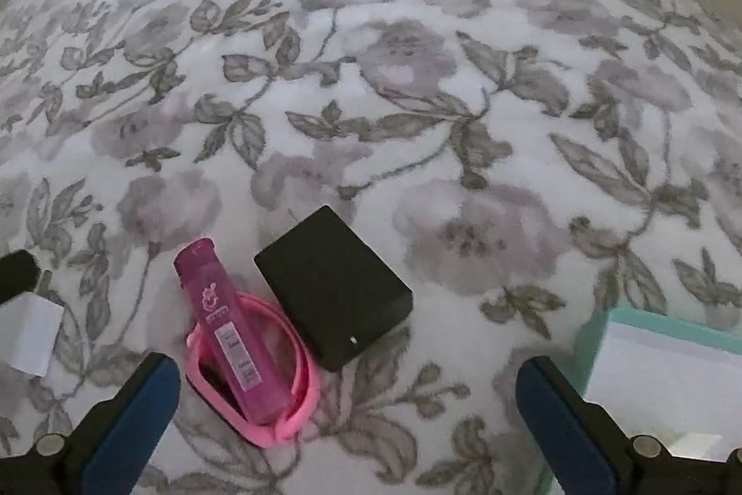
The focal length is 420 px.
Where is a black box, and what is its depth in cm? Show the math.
Pixel: (333, 287)
Edge pixels: (289, 318), (376, 254)
Size in the image = sqrt((376 - 289)^2 + (318 - 254)^2) = 108 px
Real size: about 4.0 cm
Distance = focal length * real size / size in the image = 420 * 4.0 / 108 = 15.6 cm
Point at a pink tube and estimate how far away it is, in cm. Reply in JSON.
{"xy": [233, 342], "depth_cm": 15.0}
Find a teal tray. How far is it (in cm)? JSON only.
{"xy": [666, 326], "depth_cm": 12.5}
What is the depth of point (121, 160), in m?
0.230
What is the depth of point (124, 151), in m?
0.233
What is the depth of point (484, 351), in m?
0.160
